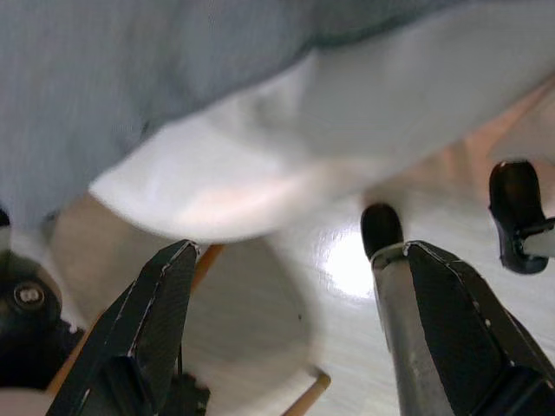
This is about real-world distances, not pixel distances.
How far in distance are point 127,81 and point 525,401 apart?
16.9 cm

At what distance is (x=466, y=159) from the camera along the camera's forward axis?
22.56 inches

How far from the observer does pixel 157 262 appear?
88mm

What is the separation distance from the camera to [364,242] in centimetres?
57.9

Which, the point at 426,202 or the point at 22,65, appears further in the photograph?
the point at 426,202

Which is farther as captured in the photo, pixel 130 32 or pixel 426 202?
pixel 426 202

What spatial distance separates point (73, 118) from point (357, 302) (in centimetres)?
59.6

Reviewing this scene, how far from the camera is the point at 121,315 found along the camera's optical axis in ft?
0.238

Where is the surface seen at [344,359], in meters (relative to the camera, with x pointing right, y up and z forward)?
(0.126, -0.297, 0.689)

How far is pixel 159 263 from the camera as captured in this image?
0.288 feet

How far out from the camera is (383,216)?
23.29 inches

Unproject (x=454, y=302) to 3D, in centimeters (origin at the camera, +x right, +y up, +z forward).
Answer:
(4.2, -2.3, 8.5)

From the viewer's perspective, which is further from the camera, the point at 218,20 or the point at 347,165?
the point at 347,165

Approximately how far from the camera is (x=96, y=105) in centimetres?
16.0

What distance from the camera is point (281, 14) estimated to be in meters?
0.129

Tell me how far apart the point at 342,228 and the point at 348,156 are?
18.62 inches

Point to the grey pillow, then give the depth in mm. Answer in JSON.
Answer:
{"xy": [131, 70], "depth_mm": 150}

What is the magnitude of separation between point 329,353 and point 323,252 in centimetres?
20.5
